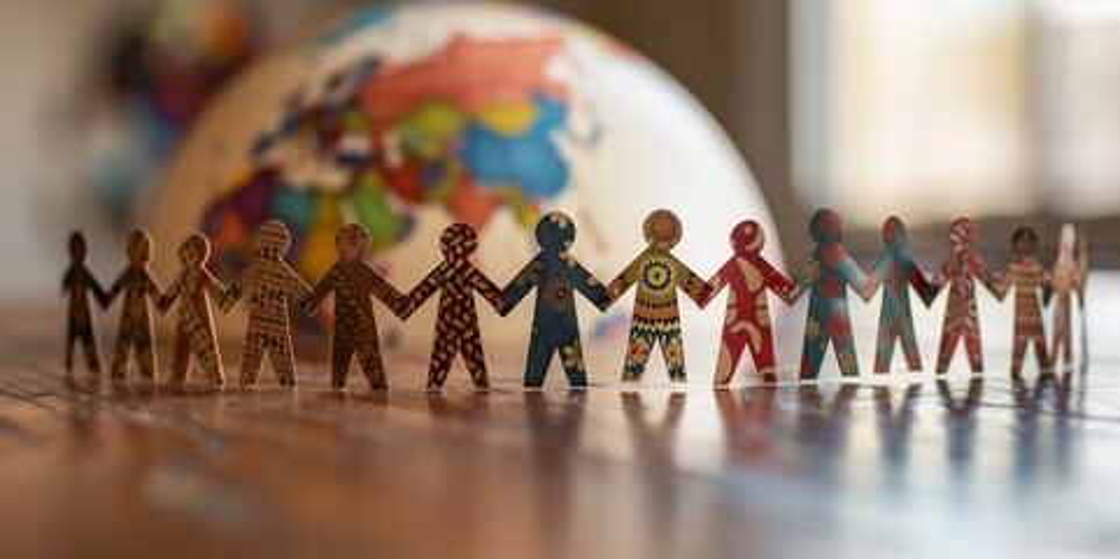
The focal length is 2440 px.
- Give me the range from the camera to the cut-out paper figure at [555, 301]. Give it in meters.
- 0.93 m
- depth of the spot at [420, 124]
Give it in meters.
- 1.30 m
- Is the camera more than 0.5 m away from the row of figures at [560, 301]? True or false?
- true
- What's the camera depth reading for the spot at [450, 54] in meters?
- 1.35 m
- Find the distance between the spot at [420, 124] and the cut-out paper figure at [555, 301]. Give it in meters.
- 0.39 m
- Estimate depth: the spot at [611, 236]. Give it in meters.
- 1.28 m
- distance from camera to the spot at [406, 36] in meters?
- 1.38 m
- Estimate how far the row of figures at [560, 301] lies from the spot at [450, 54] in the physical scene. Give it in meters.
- 0.45 m
